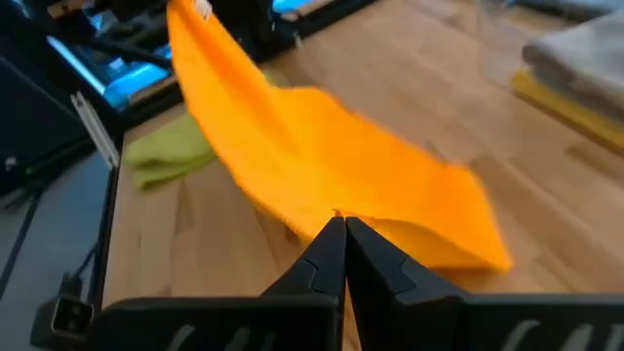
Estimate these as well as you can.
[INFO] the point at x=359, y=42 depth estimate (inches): 23
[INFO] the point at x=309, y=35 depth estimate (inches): 27
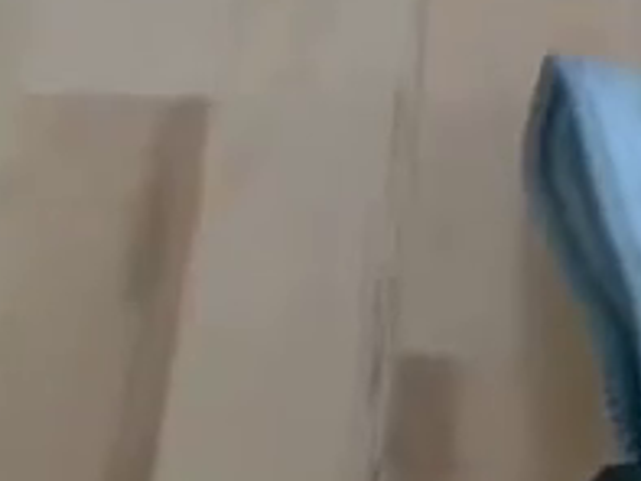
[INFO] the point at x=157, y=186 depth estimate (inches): 9
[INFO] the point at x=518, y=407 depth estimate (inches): 8
